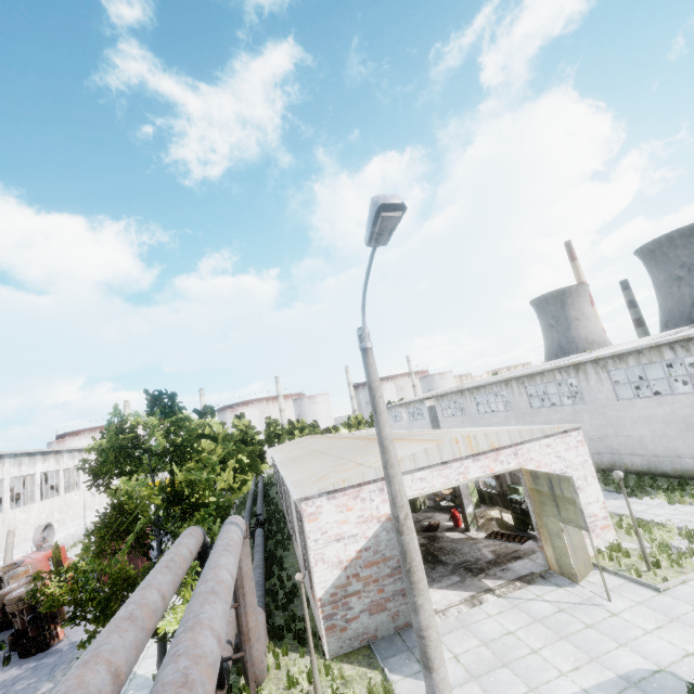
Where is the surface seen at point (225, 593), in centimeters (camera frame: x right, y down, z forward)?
(-173, 350, 493)

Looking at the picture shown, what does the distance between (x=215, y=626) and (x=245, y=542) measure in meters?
6.13

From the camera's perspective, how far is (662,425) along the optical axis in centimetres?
2114

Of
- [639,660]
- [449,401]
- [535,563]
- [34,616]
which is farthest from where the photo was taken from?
[449,401]

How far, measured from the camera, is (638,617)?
10.2 m

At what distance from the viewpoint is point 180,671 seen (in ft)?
10.4

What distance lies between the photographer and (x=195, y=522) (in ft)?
35.6

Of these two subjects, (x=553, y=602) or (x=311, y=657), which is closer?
(x=311, y=657)

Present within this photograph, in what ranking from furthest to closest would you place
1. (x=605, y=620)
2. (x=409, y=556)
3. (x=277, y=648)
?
(x=277, y=648) > (x=605, y=620) > (x=409, y=556)

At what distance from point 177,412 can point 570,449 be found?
15.7m

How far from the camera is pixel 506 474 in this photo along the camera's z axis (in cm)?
2003

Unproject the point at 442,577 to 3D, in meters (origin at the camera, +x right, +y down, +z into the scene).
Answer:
(4.04, 9.71, 14.62)

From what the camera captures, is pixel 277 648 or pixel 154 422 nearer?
pixel 154 422

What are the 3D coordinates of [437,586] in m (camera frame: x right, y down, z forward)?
(3.66, 9.66, 14.02)

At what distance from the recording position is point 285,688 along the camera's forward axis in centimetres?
1027

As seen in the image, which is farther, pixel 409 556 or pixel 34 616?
pixel 34 616

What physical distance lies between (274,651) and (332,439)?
67.7 feet

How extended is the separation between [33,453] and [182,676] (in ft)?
132

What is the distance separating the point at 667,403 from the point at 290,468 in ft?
74.8

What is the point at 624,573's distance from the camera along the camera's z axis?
12.6 meters

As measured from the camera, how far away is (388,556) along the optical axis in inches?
484

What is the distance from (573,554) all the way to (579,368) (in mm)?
17376

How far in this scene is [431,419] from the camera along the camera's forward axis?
49969 millimetres
